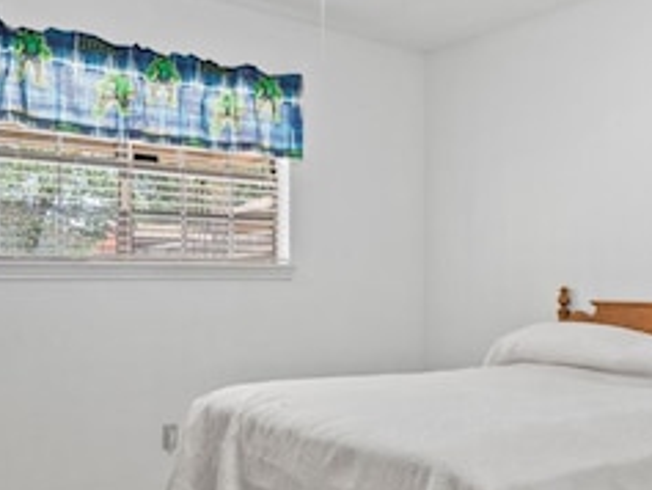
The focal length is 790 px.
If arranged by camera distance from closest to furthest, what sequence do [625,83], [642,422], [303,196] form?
[642,422] < [625,83] < [303,196]

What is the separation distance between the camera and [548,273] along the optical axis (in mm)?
4103

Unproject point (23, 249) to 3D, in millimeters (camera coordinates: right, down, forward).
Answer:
(-1301, 30, 3689)

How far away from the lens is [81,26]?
382 cm

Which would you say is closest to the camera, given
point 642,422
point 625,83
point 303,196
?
point 642,422

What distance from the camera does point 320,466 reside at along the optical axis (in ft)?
6.70

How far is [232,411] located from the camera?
8.19ft

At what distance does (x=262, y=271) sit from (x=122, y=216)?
2.47 ft

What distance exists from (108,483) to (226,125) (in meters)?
1.81

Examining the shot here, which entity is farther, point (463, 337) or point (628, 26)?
point (463, 337)

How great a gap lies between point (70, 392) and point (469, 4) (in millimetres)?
2698

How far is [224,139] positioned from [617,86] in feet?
6.45

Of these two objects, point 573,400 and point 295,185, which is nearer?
point 573,400

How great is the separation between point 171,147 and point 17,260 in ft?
2.98

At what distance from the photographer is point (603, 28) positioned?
153 inches

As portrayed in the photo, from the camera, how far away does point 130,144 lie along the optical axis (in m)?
3.98

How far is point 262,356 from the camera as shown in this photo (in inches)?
167

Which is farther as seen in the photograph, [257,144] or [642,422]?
[257,144]

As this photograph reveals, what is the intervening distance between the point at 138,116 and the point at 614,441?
9.05 feet

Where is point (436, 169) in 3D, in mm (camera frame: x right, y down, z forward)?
(696, -457, 4870)

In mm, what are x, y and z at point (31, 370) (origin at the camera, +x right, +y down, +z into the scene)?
(-1253, 554, 3606)

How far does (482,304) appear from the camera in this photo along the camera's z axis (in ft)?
14.7

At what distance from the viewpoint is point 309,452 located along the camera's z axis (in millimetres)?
2101
